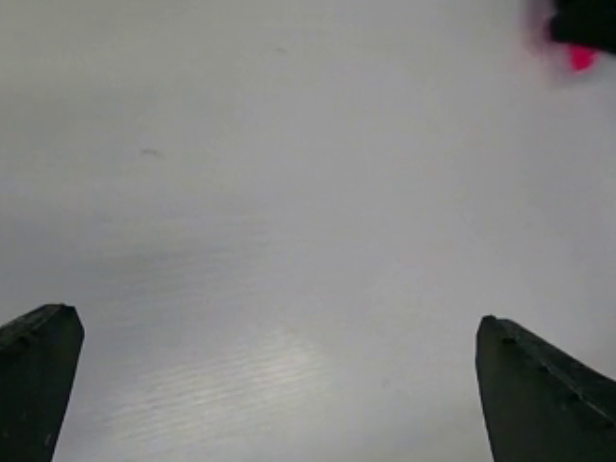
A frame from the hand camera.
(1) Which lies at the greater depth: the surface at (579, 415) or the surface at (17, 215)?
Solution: My answer is the surface at (17, 215).
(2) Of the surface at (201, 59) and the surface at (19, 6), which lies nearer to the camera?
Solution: The surface at (19, 6), by the look of it.
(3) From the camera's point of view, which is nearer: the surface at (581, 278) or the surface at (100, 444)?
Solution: the surface at (100, 444)
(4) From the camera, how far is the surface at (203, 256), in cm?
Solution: About 31.8 cm.
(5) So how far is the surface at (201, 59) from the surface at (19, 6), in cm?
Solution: About 7.5 cm apart.
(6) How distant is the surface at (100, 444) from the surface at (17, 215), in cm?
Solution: Looks like 9.9 cm.
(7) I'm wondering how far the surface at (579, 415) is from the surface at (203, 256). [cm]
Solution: It's about 23.9 cm.
